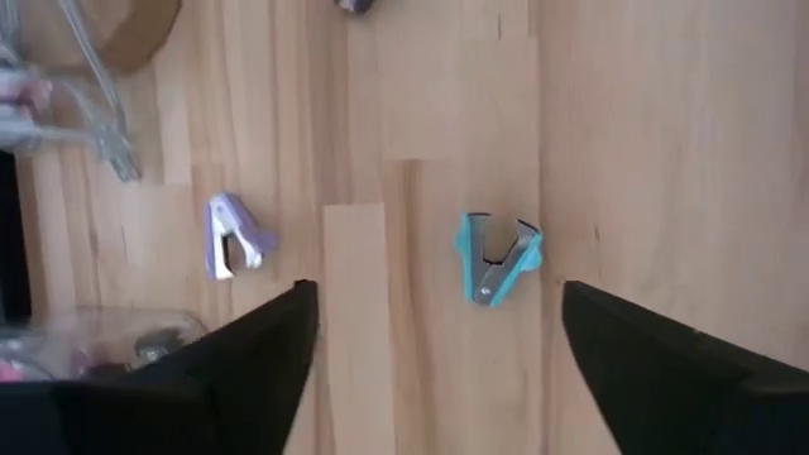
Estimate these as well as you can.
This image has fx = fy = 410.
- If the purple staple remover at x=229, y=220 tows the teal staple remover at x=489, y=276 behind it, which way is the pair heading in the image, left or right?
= left
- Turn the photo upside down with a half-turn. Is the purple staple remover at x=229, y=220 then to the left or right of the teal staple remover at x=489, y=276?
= right
